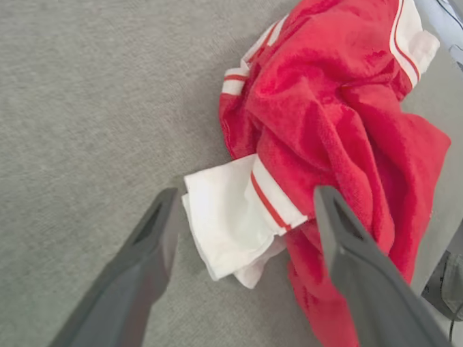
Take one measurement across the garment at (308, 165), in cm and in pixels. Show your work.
True span: about 13.6 cm
Endpoints: (224, 133), (430, 211)
Apparent span = sqrt((430 - 224)^2 + (211 - 133)^2) = 220 px
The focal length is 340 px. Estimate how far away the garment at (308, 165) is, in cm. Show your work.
Depth = focal length * true span / apparent span = 340 * 13.6 / 220 = 21.0 cm
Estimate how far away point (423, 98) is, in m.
0.40
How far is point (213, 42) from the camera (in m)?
0.26
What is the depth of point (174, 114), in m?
0.22
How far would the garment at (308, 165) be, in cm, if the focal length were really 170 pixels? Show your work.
Depth = focal length * true span / apparent span = 170 * 13.6 / 220 = 10.5 cm
